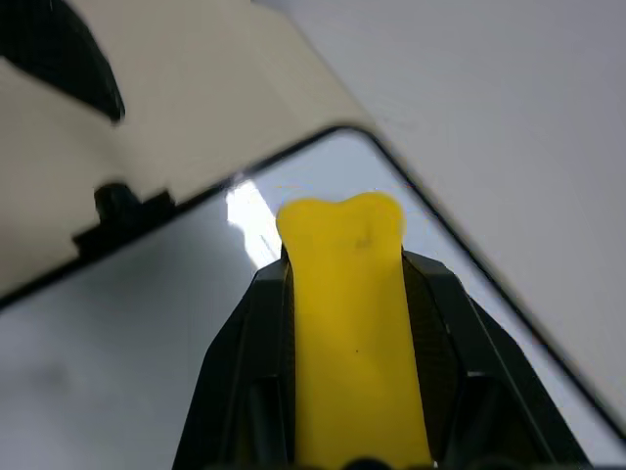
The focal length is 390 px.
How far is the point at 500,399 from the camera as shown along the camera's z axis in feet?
0.20

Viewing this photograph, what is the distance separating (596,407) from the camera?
10.5 cm

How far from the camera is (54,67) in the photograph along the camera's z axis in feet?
0.38

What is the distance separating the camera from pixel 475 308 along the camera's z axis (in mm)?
73

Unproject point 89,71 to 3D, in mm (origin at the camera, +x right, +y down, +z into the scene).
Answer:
(-69, -51, 120)

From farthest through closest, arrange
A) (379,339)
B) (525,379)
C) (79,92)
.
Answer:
(79,92)
(379,339)
(525,379)

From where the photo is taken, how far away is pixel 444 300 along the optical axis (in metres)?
0.07

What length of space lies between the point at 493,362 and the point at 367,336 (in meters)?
0.03

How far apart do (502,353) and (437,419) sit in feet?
0.06

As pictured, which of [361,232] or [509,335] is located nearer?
[509,335]

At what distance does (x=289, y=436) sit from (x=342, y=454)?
0.02m

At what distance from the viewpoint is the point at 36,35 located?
0.11 m

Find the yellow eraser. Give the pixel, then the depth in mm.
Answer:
[352, 324], 89 mm

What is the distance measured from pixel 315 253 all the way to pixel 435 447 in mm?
49

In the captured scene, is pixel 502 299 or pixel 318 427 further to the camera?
pixel 502 299

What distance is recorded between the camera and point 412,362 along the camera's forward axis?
0.08 meters

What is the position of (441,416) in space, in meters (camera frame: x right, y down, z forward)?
(0.024, 0.032, 0.068)

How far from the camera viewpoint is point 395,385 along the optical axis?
0.08 meters
